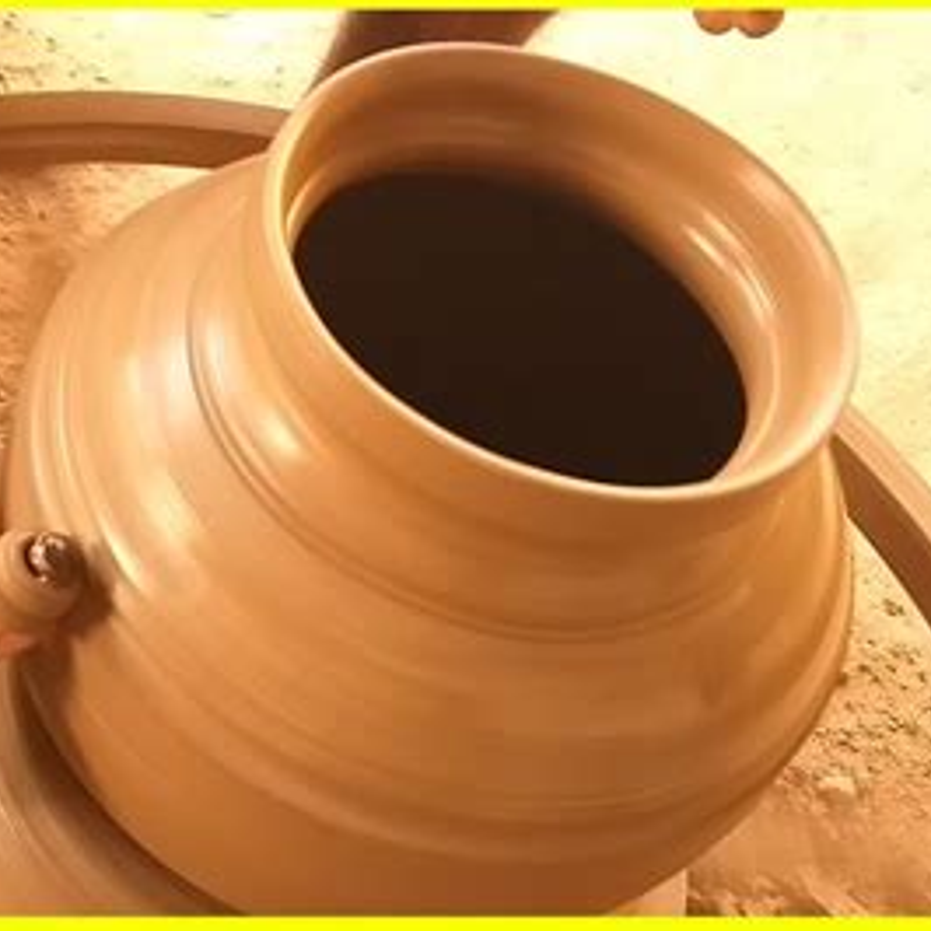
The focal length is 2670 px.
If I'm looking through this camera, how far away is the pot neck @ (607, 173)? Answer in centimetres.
90.7 centimetres

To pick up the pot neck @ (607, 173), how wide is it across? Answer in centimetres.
19.8 centimetres

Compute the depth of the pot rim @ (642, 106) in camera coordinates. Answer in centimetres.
88.9 centimetres

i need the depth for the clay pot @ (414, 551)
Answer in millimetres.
837 millimetres

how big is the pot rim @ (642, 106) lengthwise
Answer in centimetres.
19.6 centimetres

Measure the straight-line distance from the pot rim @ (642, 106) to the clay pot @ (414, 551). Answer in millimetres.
175 millimetres

